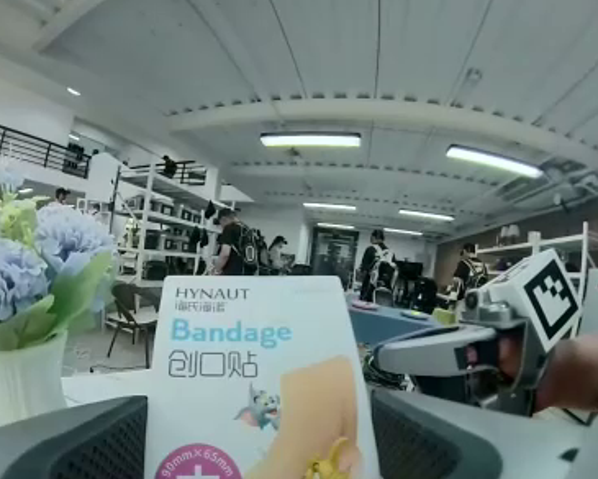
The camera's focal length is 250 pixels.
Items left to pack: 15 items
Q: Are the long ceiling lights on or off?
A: They are on.
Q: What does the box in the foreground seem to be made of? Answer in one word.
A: Cardboard
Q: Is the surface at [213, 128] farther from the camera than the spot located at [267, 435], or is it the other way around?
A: The surface at [213, 128].
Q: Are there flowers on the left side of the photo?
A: Yes, there are.
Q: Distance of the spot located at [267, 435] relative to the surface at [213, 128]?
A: 3.83 m.
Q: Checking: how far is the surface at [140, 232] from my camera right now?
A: 2.41 m.
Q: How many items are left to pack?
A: There are 15 items left to pack.
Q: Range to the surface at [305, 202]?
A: 5.35 m.
